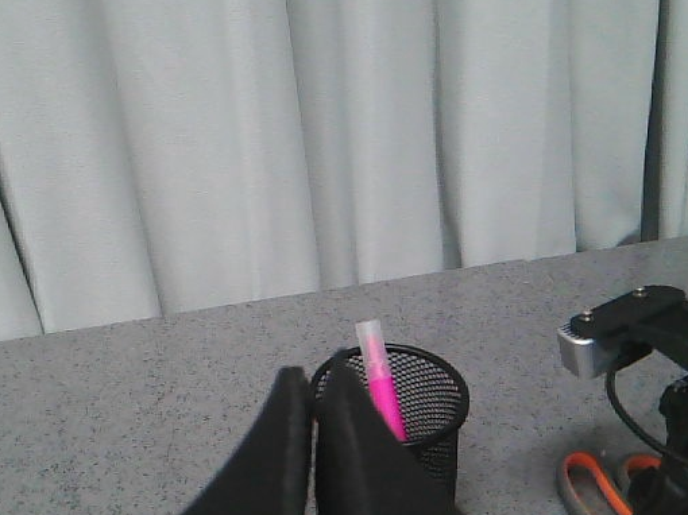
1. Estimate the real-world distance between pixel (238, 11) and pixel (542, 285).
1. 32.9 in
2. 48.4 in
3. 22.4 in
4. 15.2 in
4. 15.2 in
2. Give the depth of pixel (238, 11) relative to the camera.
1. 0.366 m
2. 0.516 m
2. 0.516 m
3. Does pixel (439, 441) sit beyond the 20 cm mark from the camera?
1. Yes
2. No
1. Yes
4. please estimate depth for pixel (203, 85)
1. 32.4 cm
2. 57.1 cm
2. 57.1 cm
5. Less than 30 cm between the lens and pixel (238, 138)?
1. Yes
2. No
2. No
